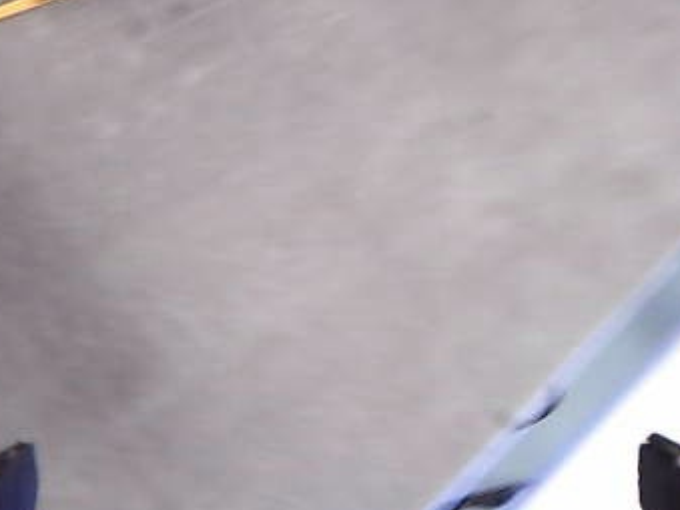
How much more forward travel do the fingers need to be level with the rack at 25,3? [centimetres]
30.0 cm
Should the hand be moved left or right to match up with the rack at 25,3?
left
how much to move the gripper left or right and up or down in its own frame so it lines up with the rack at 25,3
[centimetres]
left: 13.6 cm; up: 4.7 cm
